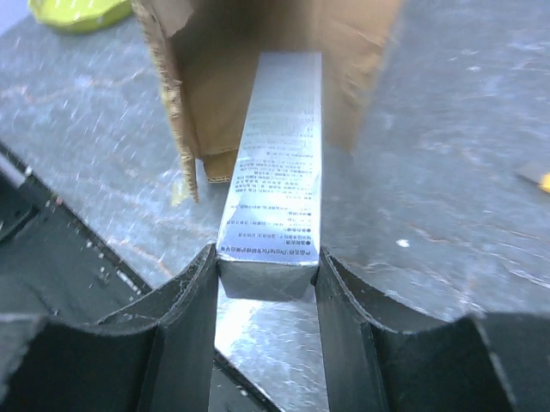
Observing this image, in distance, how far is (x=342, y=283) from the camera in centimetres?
10.0

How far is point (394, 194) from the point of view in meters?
0.282

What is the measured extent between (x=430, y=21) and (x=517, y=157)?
0.189 metres

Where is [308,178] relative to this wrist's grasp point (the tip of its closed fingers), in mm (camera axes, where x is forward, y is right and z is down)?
(2, 18, -34)

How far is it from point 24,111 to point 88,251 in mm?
237

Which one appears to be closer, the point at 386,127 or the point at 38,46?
the point at 386,127

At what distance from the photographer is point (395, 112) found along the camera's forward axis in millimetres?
320

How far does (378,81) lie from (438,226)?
0.165 meters

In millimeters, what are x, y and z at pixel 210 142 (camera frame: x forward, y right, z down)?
(279, -53, -53)

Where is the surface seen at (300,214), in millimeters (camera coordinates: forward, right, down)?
(141, 11, 3)

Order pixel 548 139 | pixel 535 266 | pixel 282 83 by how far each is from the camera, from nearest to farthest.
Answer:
pixel 282 83, pixel 535 266, pixel 548 139

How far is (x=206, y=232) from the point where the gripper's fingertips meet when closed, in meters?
0.155

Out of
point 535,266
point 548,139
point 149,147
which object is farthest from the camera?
point 149,147

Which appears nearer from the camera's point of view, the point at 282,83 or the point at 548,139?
the point at 282,83

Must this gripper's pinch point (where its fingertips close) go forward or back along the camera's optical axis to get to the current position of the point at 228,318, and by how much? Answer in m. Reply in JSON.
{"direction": "back", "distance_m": 0.061}

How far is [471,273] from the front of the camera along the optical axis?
0.244 metres

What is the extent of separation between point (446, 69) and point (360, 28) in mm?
173

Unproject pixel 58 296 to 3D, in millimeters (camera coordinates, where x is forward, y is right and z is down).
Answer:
(286, -184, 77)

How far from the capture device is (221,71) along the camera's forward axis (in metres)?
0.248

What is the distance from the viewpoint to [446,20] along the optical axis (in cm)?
36.6

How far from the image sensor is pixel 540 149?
279 millimetres

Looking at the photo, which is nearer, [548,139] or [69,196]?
[548,139]

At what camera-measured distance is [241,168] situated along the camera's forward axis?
155 mm

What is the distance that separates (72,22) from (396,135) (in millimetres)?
453

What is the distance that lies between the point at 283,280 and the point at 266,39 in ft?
0.616

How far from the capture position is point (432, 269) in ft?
0.819

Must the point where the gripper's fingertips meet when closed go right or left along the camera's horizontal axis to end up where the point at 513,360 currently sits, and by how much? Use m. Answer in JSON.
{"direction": "right", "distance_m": 0.025}
